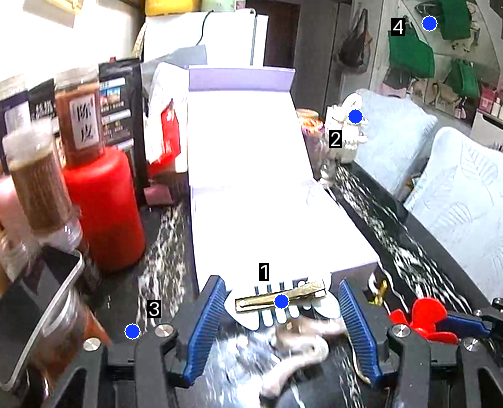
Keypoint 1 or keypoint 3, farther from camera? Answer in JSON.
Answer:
{"estimate": "keypoint 3"}
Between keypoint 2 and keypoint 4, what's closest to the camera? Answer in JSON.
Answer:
{"estimate": "keypoint 2"}
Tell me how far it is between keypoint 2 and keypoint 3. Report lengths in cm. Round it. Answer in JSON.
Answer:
{"estimate_cm": 66}
